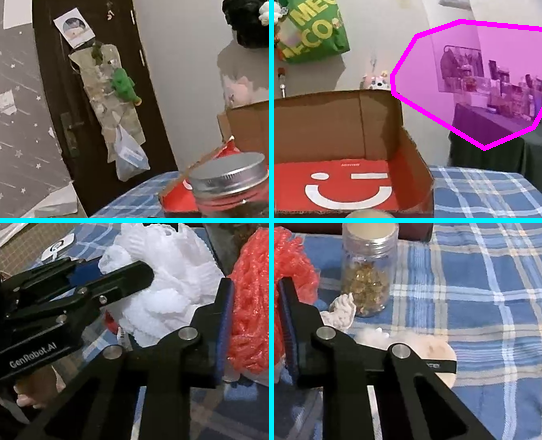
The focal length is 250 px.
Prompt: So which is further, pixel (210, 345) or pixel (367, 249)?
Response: Pixel (367, 249)

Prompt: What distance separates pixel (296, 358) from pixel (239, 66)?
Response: 58.2in

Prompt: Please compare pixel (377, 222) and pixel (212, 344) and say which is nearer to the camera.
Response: Pixel (212, 344)

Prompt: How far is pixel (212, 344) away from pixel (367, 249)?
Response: 4.5in

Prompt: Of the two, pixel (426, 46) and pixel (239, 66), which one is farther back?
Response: Pixel (239, 66)

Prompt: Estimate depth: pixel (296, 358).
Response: 2.6in

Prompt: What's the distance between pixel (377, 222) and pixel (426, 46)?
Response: 50.0in

